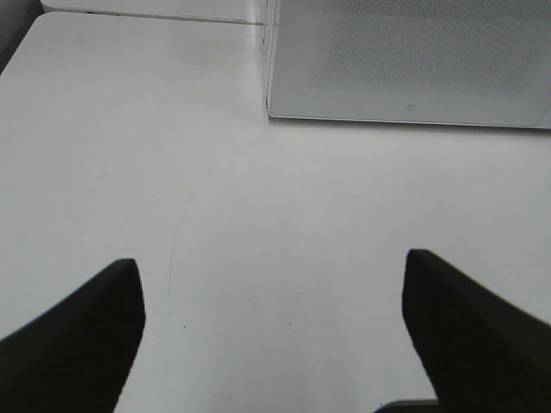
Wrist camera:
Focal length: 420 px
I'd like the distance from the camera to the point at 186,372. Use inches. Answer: 13.1 in.
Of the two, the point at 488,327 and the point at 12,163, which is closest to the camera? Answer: The point at 488,327.
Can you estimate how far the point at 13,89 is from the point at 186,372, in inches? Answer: 17.0 in.
